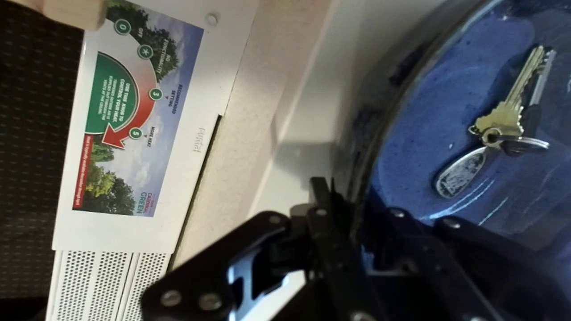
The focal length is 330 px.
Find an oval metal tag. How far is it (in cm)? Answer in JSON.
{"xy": [461, 174], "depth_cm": 18.3}
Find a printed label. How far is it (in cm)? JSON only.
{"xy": [134, 112], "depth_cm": 30.1}
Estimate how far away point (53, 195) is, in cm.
94.3
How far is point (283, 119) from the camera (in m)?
0.17
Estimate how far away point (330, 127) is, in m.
0.18
